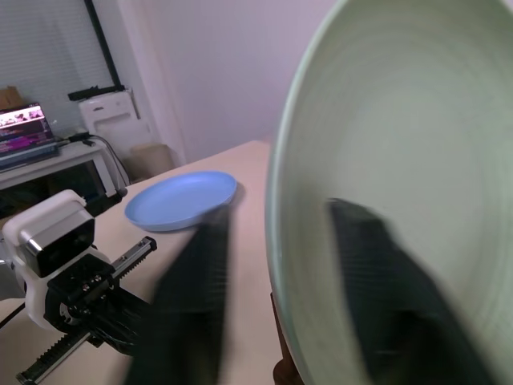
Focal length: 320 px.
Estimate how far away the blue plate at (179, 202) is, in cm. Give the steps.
True span ≈ 19.4 cm
Edge pixels: (130, 221), (235, 181)
Span in pixels = √((235 - 130)² + (221 - 181)²) = 112 px
Distance from the camera = focal length × true span / span in pixels = 320 × 19.4 / 112 = 55.4 cm
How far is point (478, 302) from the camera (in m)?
0.15
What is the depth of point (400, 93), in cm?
13.6
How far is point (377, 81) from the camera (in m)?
0.13
